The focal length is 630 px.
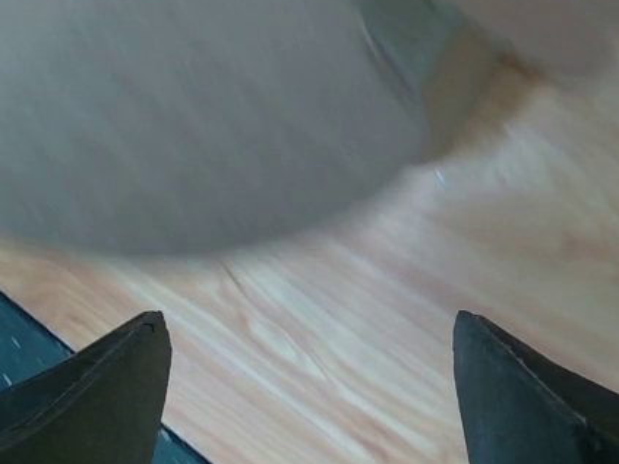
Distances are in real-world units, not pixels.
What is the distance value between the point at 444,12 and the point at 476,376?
11.4cm

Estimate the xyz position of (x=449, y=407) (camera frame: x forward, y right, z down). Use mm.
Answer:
(210, 48, 59)

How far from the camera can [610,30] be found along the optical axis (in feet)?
0.545

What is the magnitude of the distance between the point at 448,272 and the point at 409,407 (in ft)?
0.170

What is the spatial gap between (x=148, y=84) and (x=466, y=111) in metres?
0.133

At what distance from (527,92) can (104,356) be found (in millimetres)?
135

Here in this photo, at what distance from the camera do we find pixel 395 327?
0.708 ft

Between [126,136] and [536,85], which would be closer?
[536,85]

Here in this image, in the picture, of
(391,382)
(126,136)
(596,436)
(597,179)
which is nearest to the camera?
(596,436)

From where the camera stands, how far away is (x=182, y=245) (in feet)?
0.863

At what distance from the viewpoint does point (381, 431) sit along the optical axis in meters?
0.226

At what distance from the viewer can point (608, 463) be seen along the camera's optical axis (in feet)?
0.226

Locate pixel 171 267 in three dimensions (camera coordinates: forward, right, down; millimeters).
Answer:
(268, -59, 15)

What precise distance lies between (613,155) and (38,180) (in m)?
0.255

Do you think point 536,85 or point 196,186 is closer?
point 536,85

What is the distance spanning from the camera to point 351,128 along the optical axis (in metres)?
0.212

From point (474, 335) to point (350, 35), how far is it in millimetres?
118

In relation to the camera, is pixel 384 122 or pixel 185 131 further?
pixel 185 131

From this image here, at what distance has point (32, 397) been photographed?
9.3 cm

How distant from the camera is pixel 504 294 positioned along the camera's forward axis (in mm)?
193

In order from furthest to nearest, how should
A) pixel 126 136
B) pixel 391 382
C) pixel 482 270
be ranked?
pixel 126 136 > pixel 391 382 > pixel 482 270

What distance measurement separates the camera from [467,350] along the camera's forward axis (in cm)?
13.3

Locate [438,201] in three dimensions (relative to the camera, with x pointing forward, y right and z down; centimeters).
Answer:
(20.0, 4.1, -1.0)
